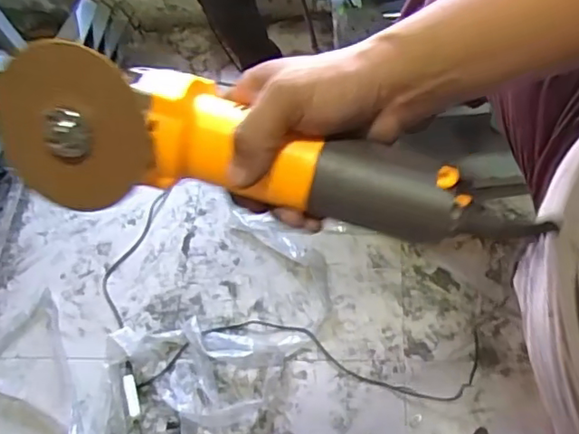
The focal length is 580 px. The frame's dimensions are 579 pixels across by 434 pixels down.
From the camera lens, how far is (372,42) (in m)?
0.35

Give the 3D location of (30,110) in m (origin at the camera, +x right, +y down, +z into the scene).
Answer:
(-0.153, -0.064, 0.351)

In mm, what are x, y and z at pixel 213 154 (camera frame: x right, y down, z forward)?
(-46, -40, 363)

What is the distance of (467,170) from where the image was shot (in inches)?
56.80

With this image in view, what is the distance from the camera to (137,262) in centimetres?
167.7

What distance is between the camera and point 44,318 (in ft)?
5.30

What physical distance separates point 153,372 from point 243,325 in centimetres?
24.8

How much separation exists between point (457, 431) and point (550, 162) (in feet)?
3.13

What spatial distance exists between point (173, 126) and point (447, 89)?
0.18 metres

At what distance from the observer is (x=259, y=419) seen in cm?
142.2

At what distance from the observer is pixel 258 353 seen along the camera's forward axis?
1.48m

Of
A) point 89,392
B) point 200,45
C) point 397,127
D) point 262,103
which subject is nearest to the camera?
point 262,103

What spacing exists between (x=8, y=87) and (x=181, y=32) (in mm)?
1857

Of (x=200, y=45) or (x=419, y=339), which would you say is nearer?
(x=419, y=339)

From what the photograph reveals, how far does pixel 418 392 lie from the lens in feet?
4.56

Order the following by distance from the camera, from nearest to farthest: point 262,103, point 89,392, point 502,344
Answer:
point 262,103 → point 502,344 → point 89,392

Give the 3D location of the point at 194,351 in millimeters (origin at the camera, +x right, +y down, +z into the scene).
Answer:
(-242, 341, 1546)

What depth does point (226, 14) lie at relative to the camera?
5.263 ft

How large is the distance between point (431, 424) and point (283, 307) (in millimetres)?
459

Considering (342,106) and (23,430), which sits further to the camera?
(23,430)

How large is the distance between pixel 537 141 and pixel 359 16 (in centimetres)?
65.1

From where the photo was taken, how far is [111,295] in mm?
1654

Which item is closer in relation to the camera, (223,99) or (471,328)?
(223,99)
